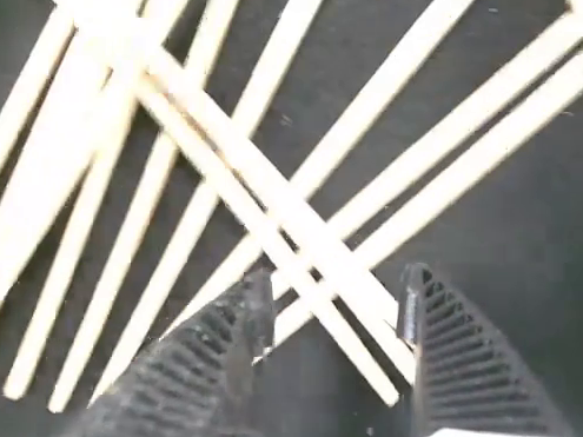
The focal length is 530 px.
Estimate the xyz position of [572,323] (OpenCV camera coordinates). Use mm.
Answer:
(91, 34, 170)

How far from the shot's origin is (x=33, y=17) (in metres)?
0.16

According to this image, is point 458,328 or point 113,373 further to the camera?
point 113,373

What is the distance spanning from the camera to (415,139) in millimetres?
165

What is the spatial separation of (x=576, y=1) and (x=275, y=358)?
0.15 m

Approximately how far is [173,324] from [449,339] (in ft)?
0.29

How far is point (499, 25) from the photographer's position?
0.17 meters

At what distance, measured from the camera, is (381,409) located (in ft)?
0.55

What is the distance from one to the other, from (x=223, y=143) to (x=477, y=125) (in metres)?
0.08

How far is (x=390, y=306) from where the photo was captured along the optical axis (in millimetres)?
164

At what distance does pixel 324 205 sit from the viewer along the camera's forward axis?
16.5cm

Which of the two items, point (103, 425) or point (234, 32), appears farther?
point (234, 32)

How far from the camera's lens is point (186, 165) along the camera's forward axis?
163 millimetres

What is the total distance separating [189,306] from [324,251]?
0.146 ft

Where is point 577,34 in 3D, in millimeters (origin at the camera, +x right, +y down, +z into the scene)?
(90, -58, 165)

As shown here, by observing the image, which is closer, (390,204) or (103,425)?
(103,425)

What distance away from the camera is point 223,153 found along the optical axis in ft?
0.53

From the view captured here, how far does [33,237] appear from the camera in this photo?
16.0 centimetres

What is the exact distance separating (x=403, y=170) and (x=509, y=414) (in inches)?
3.49

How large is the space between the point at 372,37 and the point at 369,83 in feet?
0.05

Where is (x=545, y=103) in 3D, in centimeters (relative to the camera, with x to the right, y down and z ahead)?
(8.0, -3.6, 16.5)
